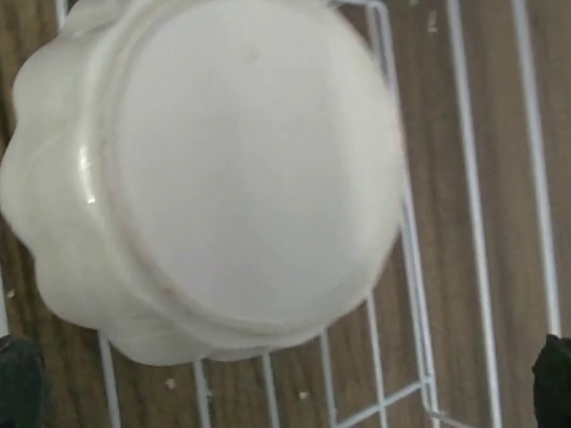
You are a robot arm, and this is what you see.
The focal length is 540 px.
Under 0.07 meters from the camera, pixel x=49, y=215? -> no
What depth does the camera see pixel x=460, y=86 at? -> It's roughly 0.339 meters from the lens.
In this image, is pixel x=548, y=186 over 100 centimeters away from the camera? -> no
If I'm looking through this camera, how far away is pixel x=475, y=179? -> 0.348 meters, roughly.
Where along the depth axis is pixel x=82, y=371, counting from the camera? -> About 0.186 meters from the camera.
